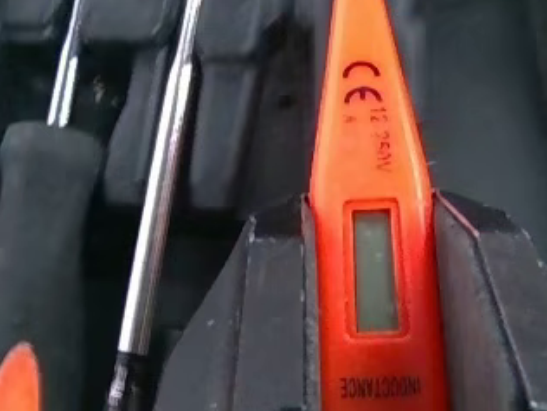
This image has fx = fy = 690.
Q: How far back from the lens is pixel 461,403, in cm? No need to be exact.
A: 8 centimeters
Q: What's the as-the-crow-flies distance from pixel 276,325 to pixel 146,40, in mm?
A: 80 millimeters
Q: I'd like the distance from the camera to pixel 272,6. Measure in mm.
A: 131 millimeters
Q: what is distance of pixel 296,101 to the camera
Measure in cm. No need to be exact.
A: 13 centimeters
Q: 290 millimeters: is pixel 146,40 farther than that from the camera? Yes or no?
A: no
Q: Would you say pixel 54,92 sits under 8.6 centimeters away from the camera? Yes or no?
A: no
